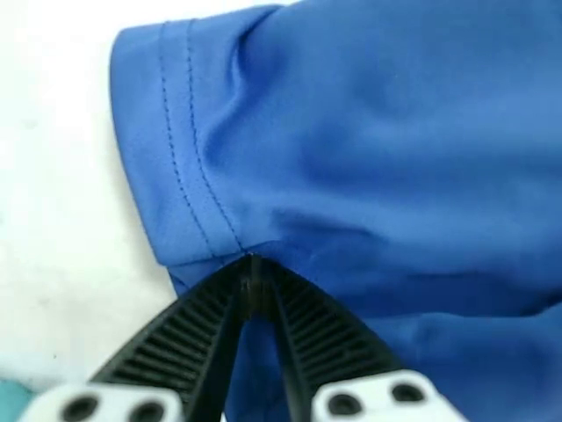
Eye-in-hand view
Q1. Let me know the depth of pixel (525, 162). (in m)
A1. 0.116

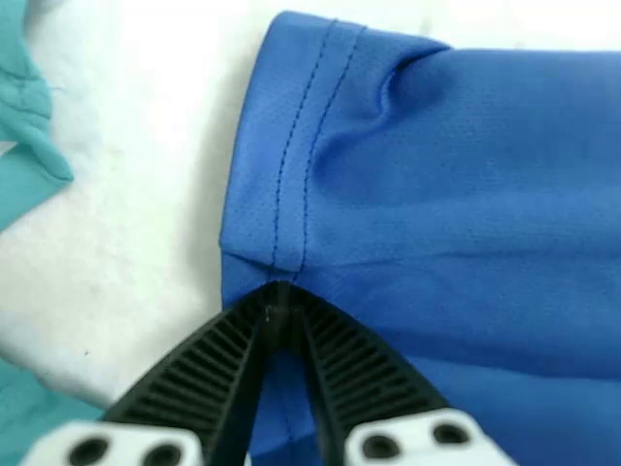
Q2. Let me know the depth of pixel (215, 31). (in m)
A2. 0.119

